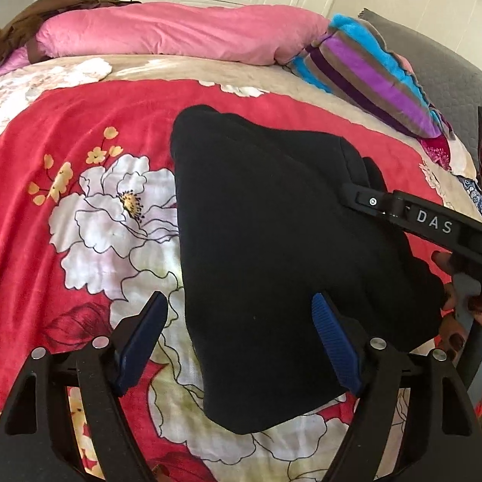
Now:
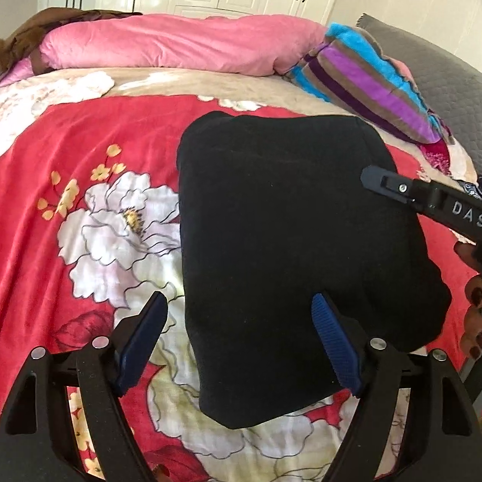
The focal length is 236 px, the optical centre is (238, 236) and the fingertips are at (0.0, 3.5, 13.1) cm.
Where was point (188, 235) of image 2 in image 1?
[184, 229]
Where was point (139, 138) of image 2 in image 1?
[138, 121]
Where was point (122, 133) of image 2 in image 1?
[120, 116]
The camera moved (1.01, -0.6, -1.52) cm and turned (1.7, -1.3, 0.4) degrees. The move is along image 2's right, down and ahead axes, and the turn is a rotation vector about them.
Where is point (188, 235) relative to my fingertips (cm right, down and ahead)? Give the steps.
Match in image 1: (184, 229)
Lens distortion: too large to triangulate
Estimated depth ≈ 15.1 cm
Right of the camera = (x - centre x) × depth / focal length = (188 - 238) × 15.1 / 236 = -3.2 cm
Down from the camera = (y - centre y) × depth / focal length = (235 - 236) × 15.1 / 236 = -0.1 cm
From the fingertips = (right, down, depth) - fingertips = (-3.2, -0.1, 15.1) - (0.0, 3.5, 13.1) = (-3.2, -3.6, 2.0) cm
Between the fingers? no
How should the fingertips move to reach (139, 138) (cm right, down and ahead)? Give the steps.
Match in image 1: (138, 121)
Lens distortion: too large to triangulate
Estimated depth ≈ 26.4 cm
Right of the camera ≈ -12.6 cm
Down from the camera ≈ -12.5 cm
From the fingertips = (right, down, depth) - fingertips = (-12.6, -12.5, 26.4) - (0.0, 3.5, 13.1) = (-12.6, -16.0, 13.3) cm
Between the fingers? no
